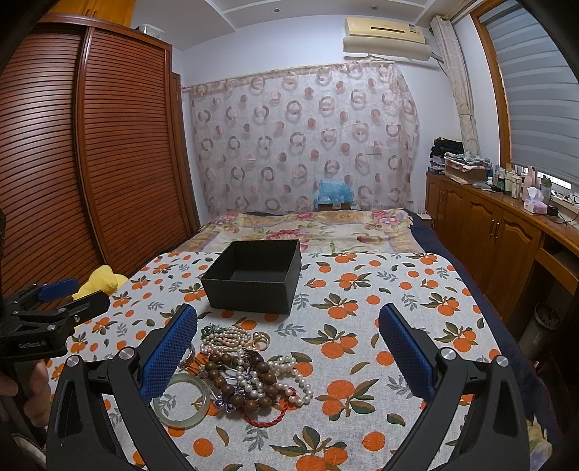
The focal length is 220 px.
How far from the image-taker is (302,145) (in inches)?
79.29

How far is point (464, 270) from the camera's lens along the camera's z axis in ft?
2.43

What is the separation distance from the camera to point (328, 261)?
16.50 inches

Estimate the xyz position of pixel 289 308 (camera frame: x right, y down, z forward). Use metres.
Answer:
(0.002, 0.089, 0.304)

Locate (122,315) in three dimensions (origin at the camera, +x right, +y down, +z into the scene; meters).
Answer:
(-0.306, 0.131, 0.312)

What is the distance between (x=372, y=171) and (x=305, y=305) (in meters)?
2.00

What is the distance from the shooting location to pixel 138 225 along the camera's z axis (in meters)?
0.98

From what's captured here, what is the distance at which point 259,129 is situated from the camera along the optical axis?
1.99m

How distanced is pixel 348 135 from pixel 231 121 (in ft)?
3.86

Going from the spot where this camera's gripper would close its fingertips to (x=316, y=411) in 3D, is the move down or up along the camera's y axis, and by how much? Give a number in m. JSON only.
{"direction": "down", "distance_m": 0.124}

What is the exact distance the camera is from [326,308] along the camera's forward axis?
0.30 m

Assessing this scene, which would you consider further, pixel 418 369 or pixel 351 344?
pixel 351 344

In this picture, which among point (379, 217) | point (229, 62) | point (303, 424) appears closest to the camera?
point (303, 424)

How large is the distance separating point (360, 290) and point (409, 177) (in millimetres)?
2045

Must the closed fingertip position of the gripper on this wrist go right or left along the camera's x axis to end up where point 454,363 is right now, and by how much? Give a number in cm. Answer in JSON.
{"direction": "right", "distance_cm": 5.6}

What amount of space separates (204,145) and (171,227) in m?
1.30

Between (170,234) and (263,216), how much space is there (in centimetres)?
66.9

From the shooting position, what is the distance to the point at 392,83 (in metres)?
1.56

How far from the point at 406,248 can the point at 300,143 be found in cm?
149.4

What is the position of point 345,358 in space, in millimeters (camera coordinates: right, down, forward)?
(65, 129, 225)

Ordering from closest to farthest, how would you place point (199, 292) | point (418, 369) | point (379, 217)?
point (418, 369) < point (199, 292) < point (379, 217)

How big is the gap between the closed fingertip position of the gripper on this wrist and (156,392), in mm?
89

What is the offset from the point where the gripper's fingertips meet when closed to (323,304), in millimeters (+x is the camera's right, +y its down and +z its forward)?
(50, 51, 187)

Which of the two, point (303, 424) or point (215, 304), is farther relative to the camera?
point (215, 304)

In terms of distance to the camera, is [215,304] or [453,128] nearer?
[215,304]

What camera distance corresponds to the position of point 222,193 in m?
2.32

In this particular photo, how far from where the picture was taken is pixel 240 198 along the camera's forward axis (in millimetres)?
2319
